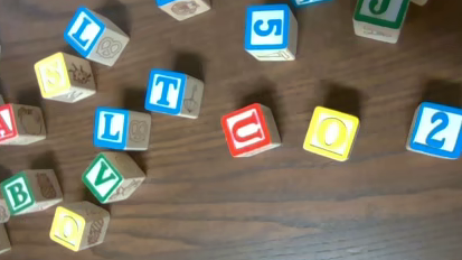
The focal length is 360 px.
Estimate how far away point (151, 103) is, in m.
0.27
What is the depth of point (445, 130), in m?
0.22
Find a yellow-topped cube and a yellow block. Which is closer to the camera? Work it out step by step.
Yellow-topped cube: pixel (63, 71), depth ≈ 28.9 cm
Yellow block: pixel (331, 133), depth ≈ 23.6 cm
Depths: 23.6 < 28.9
Closer: yellow block
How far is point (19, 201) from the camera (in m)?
0.30
